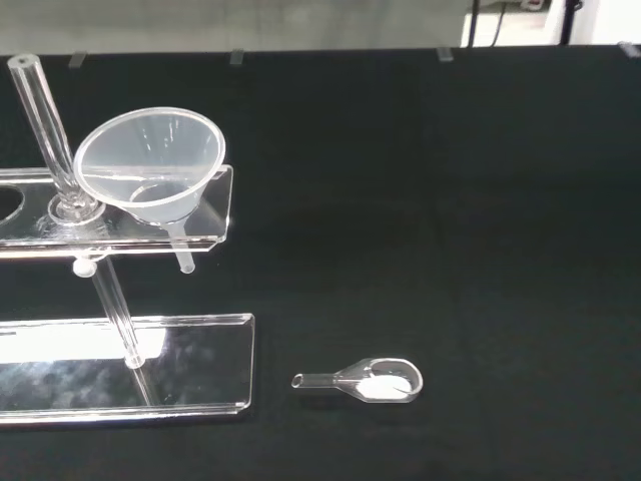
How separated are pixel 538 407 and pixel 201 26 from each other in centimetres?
105.5

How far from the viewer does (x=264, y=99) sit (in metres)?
0.831

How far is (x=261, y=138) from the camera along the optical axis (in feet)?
2.514

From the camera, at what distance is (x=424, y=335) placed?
55.2 centimetres

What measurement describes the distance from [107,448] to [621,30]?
1.296 m

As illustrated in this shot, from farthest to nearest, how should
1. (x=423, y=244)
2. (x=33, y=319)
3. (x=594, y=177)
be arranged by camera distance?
(x=594, y=177)
(x=423, y=244)
(x=33, y=319)

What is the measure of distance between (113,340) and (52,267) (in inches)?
4.70

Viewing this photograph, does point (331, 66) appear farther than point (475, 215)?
Yes

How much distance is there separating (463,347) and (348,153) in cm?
30.1

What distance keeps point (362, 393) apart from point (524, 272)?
0.717 ft

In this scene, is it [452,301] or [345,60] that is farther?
[345,60]

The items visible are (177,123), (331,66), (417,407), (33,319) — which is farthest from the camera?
(331,66)

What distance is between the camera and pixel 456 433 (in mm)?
485

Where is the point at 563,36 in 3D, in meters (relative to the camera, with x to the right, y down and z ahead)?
(0.477, -0.409, 1.229)

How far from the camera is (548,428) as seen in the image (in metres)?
0.490

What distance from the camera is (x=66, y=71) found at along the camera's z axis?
874 millimetres

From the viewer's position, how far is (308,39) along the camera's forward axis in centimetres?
129.7

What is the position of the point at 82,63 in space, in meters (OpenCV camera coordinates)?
(-0.347, -0.257, 0.890)

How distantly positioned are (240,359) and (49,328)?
0.177 metres

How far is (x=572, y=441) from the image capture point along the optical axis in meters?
0.482

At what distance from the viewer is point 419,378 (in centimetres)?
50.5

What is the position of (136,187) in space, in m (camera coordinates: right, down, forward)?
(-0.122, -0.035, 0.403)

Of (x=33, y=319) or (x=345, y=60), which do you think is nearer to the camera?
(x=33, y=319)
